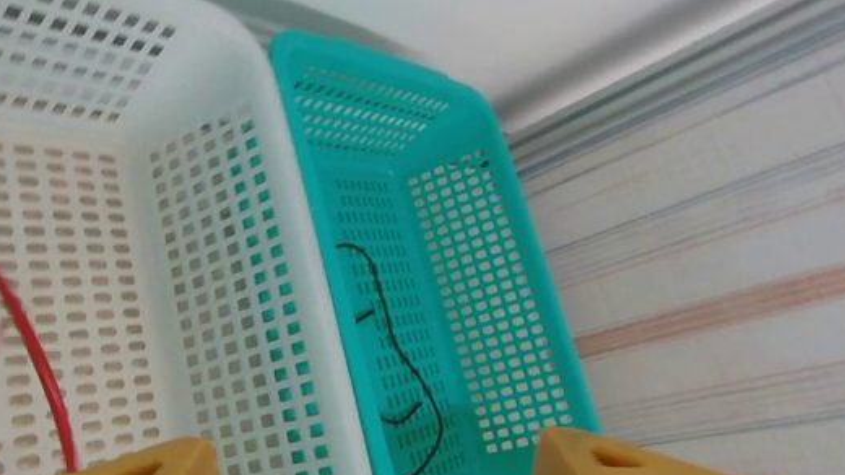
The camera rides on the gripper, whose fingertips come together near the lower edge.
Determine the axial distance between the fingertips and the white basket located at 234,381. Reply in plain English.
=> Still 7.9 inches.
Tell me which way, left or right, the TCP should go for the white basket located at 234,381. Reply in plain English.
=> Left for the white basket located at 234,381.
